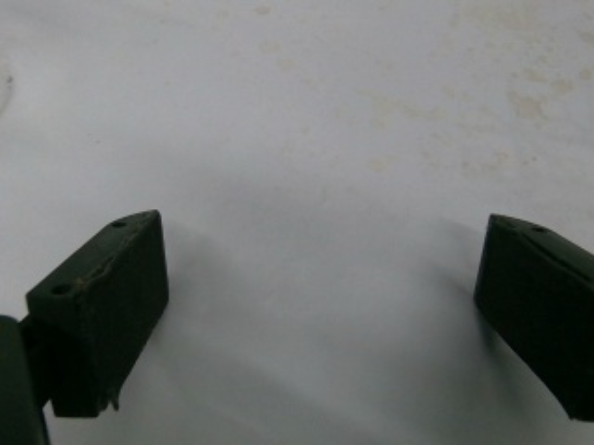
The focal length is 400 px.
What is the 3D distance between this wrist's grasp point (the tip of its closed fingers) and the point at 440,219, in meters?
0.035

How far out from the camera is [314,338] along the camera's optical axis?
0.098 metres

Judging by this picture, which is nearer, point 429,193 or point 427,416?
point 427,416

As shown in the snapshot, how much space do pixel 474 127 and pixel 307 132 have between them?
0.179ft

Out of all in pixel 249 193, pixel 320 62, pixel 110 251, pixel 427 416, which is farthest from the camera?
pixel 320 62

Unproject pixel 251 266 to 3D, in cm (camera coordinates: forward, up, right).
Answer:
(10.5, -1.1, -1.2)

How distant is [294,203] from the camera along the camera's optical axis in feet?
0.378

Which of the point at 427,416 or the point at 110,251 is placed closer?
the point at 110,251

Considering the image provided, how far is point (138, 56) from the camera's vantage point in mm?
141

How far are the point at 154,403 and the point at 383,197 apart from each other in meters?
0.079

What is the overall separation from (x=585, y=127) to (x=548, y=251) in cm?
8.7

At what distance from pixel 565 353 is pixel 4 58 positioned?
181 millimetres

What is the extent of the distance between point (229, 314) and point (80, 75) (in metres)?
0.099

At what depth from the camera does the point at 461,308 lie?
0.337 feet

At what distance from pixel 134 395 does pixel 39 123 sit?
0.296 feet

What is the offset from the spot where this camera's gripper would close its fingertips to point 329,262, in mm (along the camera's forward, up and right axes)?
(-5, -4, 2)

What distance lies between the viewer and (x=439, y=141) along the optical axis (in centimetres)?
12.8

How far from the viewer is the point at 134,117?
127 mm

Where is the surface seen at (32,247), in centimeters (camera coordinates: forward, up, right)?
(10.5, -0.7, -7.0)

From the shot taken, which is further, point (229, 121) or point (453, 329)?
point (229, 121)

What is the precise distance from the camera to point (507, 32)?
15.6cm

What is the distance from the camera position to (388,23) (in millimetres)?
155

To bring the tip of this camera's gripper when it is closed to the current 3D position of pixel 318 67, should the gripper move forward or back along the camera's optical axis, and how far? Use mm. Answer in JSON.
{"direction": "forward", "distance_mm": 29}

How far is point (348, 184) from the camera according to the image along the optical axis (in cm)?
11.9

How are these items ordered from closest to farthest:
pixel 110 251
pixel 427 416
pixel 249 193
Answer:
1. pixel 110 251
2. pixel 427 416
3. pixel 249 193

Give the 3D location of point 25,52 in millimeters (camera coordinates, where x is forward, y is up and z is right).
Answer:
(139, 60, -96)

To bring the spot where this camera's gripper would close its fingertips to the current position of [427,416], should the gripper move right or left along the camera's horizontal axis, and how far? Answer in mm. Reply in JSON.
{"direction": "right", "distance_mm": 23}
